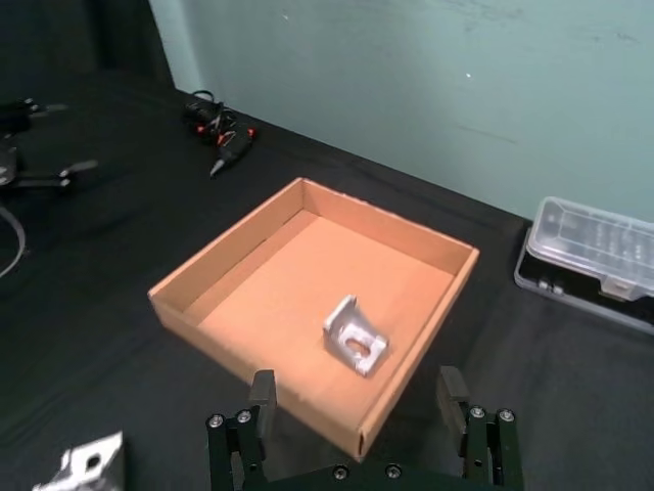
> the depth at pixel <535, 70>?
Roughly 60.0 centimetres
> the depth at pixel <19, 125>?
Roughly 35.9 centimetres
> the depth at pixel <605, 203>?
Roughly 64.6 centimetres
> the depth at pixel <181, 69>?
Roughly 108.1 centimetres
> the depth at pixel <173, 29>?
Roughly 101.8 centimetres
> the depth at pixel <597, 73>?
Roughly 55.8 centimetres
